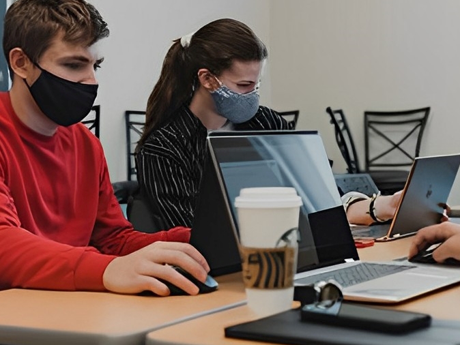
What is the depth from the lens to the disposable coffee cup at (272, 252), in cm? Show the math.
Edge pixels: (266, 187), (266, 317)
True span across the view: about 16.4 cm
Span in pixels = 317 - 187 = 130 px
Focal length: about 930 px
Distance = focal length * true span / span in pixels = 930 * 16.4 / 130 = 117.3 cm
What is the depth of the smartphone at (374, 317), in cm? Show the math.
Edge pixels: (300, 308), (429, 326)
True span across the view: about 14.9 cm
Span in pixels = sqrt((429 - 300)^2 + (326 - 308)^2) = 130 px
Distance = focal length * true span / span in pixels = 930 * 14.9 / 130 = 106.6 cm
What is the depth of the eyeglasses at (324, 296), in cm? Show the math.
Edge pixels: (302, 307), (341, 307)
True span across the view: about 4.9 cm
Span in pixels = 341 - 302 = 39 px
Distance = focal length * true span / span in pixels = 930 * 4.9 / 39 = 116.8 cm
